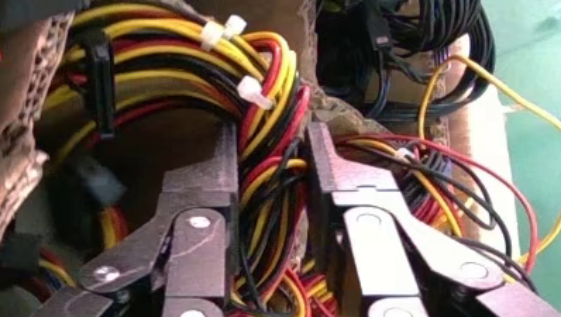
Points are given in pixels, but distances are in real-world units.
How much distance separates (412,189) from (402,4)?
6.5 centimetres

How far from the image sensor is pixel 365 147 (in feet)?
0.660

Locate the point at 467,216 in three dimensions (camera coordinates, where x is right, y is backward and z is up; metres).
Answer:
(0.059, -0.202, -0.018)

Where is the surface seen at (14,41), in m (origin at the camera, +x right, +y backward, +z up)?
(-0.053, -0.119, 0.024)

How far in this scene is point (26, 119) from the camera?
0.116 m

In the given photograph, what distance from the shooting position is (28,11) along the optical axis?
104mm

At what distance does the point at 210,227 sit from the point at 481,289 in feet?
0.154

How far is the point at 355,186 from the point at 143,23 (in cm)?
6.5

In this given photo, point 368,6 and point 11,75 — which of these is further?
point 368,6

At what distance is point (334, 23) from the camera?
0.222 metres

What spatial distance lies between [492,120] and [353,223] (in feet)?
0.853

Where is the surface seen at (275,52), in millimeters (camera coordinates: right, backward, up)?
(-2, -151, 26)

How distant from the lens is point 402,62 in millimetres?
215

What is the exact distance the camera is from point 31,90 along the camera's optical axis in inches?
4.57

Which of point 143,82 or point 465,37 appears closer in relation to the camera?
point 143,82

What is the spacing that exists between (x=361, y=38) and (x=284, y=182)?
87 mm

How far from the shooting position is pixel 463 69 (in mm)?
230

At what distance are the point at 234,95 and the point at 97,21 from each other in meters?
0.037

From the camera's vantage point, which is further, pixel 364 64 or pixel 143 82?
pixel 364 64

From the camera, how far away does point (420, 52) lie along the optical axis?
0.729 feet

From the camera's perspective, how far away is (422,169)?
0.193m
